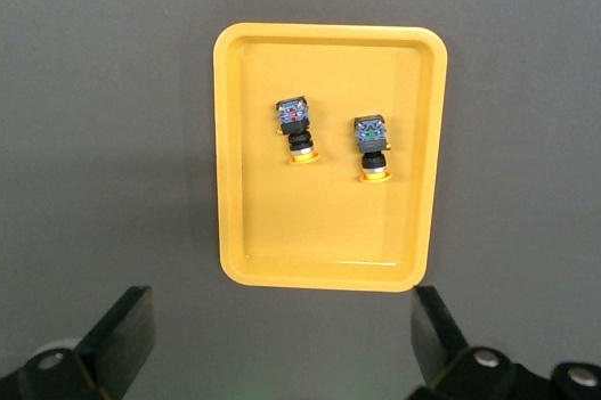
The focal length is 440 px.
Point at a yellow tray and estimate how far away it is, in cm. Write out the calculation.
Location: (298, 225)
Edge pixels: (322, 287), (331, 25)
Size in the image = √((331 − 322)² + (287 − 25)²) = 262 px
Real size ≈ 33.3 cm
Distance from the camera = focal length × real size / size in the image = 440 × 33.3 / 262 = 55.9 cm
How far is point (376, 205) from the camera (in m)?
0.569
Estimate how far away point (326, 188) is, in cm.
56.7
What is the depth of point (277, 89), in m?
0.538
